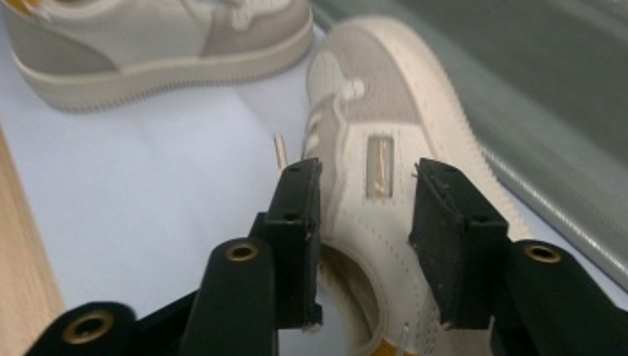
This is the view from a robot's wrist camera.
Depth comparison between the spot at pixel [107, 75] and the spot at pixel [450, 353]: which is farther?
A: the spot at pixel [450, 353]
B: the spot at pixel [107, 75]
B
How much distance separates the camera from the spot at pixel [227, 20]?
A: 0.097 metres
B: 0.142 metres
C: 0.206 metres
C
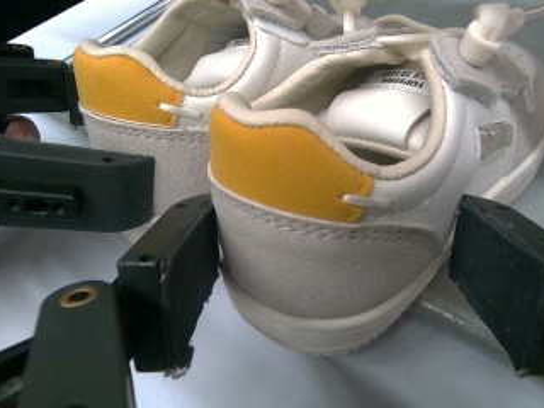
Depth comparison between the spot at pixel [464, 240] and the spot at pixel [24, 126]: which is farther?
A: the spot at pixel [464, 240]
B: the spot at pixel [24, 126]
B
How much distance separates the camera from the spot at pixel [196, 101]?
A: 0.105 metres
B: 0.436 metres
C: 0.214 metres
A
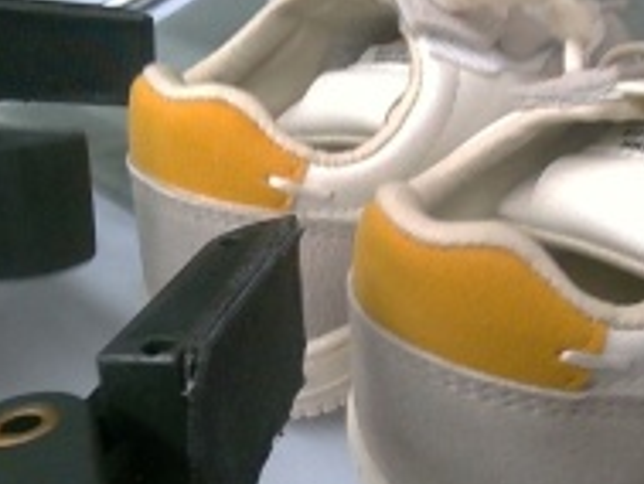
Depth comparison between the spot at pixel [328, 308] and the spot at pixel [598, 332]: which is farther?
A: the spot at pixel [328, 308]
B: the spot at pixel [598, 332]
A
How much distance separates the camera from the spot at pixel [151, 243]?
A: 0.141 metres
B: 0.035 metres
C: 0.070 metres
A
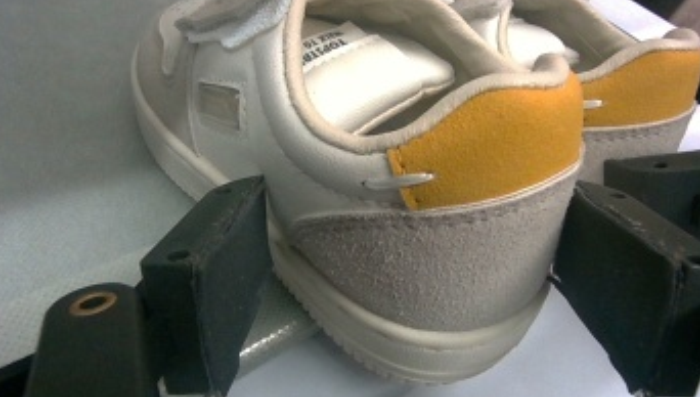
Depth comparison between the spot at pixel [78, 158] and the spot at pixel [400, 17]: which is farther?
A: the spot at pixel [400, 17]
B: the spot at pixel [78, 158]
B
How much distance separates the camera from the spot at pixel [692, 105]?
A: 0.188 metres
B: 0.116 metres
C: 0.488 metres
D: 0.302 metres
B
